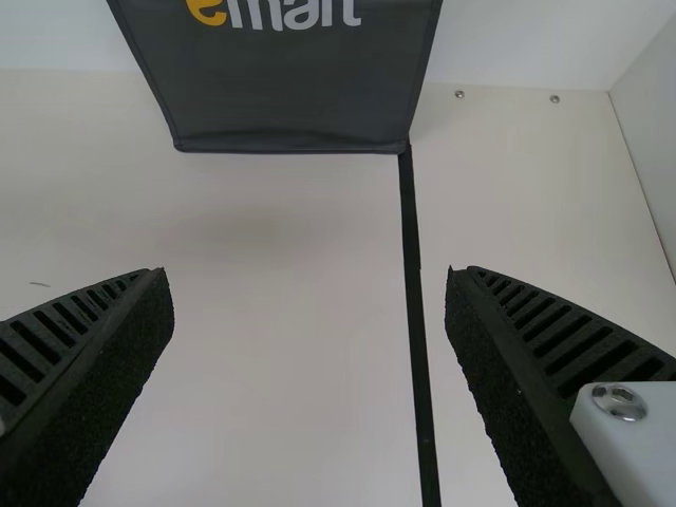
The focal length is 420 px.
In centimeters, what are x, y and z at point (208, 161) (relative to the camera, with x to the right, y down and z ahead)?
(-16.4, -11.6, 52.2)

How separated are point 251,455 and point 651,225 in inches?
21.30

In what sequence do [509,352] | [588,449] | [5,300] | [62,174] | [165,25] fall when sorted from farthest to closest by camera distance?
[62,174] > [5,300] > [165,25] > [509,352] > [588,449]

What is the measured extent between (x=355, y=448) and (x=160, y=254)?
29.4 cm

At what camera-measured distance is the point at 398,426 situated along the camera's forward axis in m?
0.402

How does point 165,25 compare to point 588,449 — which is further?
point 165,25

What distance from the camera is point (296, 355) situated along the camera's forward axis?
42.6cm

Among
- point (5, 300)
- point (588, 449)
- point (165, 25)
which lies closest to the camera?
point (588, 449)

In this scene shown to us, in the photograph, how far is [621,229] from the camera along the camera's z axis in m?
0.512

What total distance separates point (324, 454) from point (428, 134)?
1.347 feet

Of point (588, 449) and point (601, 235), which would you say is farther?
point (601, 235)

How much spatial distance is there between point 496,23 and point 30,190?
0.608m

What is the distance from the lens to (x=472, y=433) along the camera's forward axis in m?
0.403

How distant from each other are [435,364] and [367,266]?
0.422 feet

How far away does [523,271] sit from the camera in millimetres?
479

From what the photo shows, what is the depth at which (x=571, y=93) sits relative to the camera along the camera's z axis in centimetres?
60.6

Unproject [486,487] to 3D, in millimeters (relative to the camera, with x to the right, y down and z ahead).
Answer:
(138, 219, 384)

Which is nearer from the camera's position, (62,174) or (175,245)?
(175,245)

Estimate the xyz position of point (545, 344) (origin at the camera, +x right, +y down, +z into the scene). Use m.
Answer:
(0.041, 0.018, 0.081)

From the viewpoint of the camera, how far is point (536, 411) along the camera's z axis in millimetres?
68

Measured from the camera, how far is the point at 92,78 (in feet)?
1.875

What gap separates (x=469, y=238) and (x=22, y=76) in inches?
25.13

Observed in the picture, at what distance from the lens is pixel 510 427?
0.077 m
